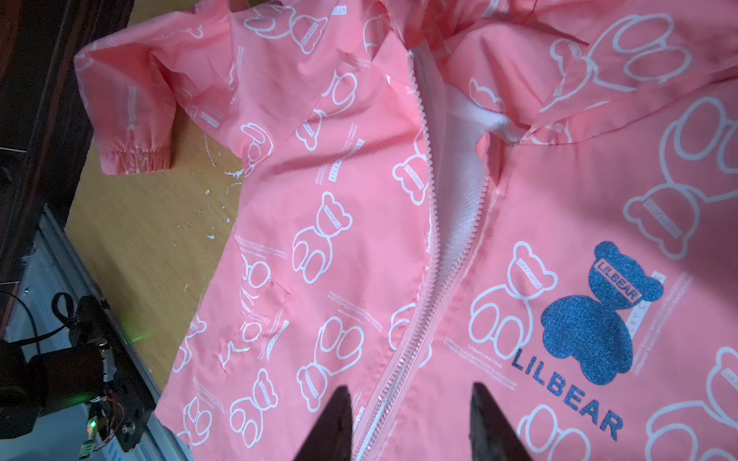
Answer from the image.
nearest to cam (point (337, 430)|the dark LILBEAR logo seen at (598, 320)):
Point (337, 430)
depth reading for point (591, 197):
16.7 cm
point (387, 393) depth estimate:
24.1 cm
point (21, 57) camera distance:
48.4 cm
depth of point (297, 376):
28.0 cm
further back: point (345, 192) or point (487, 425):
Point (345, 192)
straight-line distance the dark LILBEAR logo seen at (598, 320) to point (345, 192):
18.0 cm
